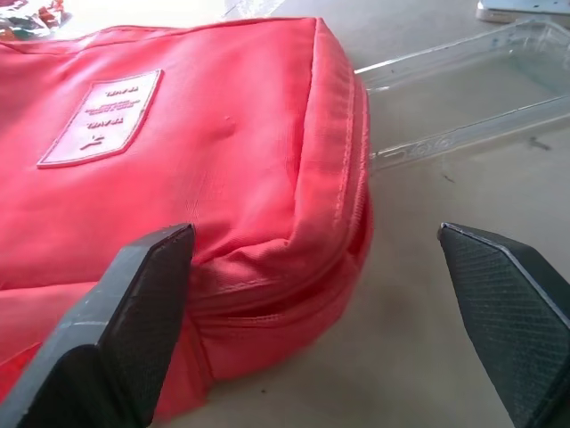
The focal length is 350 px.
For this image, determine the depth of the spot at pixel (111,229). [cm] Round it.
The camera is separated from the spot at pixel (111,229) by 11 centimeters.
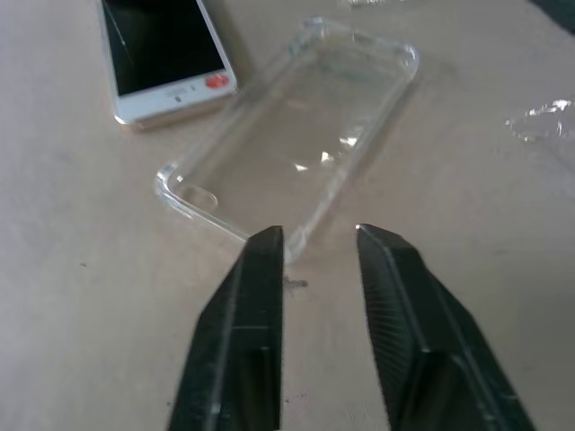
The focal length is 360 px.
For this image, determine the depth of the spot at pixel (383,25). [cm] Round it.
The camera is separated from the spot at pixel (383,25) by 19 centimeters.
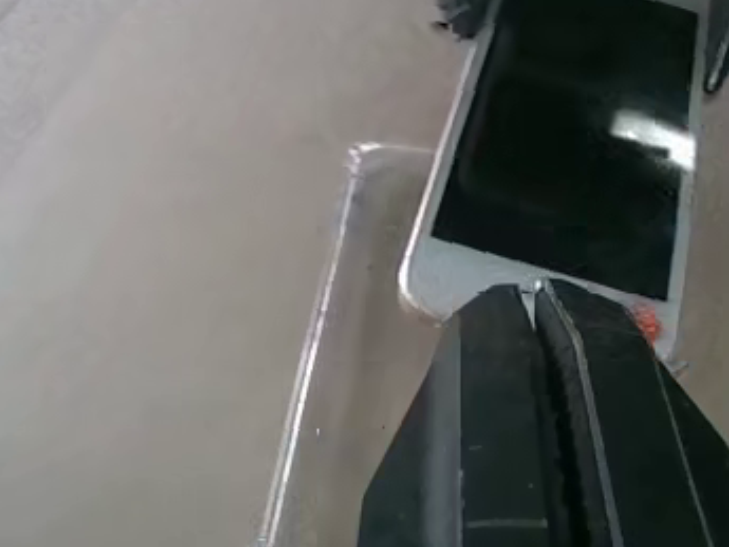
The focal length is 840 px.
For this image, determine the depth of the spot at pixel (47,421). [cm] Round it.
The camera is separated from the spot at pixel (47,421) by 18 centimeters.
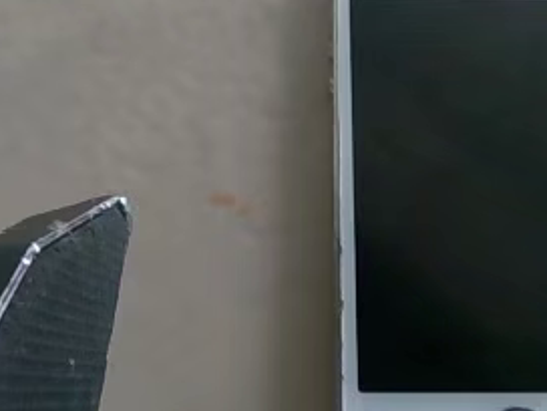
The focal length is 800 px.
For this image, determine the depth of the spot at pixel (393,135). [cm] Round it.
The camera is separated from the spot at pixel (393,135) by 15 centimeters.
